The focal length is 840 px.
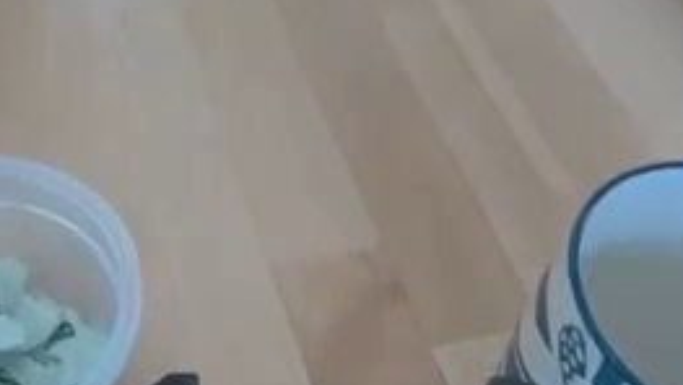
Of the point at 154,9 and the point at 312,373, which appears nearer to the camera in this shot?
the point at 312,373

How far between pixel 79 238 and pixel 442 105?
0.19 m

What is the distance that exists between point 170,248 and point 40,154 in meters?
0.07

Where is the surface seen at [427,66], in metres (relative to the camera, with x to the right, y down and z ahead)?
(0.039, -0.059, 0.413)

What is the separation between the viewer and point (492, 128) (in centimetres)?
39.2

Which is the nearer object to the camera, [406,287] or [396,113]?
[406,287]

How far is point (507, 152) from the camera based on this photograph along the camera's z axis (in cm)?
38.3

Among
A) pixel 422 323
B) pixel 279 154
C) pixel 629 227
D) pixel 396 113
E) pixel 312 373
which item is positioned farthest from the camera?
pixel 396 113

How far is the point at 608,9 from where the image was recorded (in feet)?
1.53

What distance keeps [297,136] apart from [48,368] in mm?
156

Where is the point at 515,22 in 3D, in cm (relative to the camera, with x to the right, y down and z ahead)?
(8.6, -8.5, 44.6)

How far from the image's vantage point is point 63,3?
15.81 inches

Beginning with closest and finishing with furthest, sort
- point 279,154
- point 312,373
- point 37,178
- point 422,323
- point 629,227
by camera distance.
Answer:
point 629,227, point 37,178, point 312,373, point 422,323, point 279,154

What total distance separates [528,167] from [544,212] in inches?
0.98

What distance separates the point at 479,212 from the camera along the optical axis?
1.171 feet

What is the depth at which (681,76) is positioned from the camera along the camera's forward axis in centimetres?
43.9

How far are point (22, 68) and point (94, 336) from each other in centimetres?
15.8

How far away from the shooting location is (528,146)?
388mm

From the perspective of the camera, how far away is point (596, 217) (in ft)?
0.71

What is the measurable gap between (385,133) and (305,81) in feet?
0.15

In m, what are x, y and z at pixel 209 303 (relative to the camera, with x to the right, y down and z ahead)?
(-0.049, 0.041, 0.305)

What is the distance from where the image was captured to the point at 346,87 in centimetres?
39.4
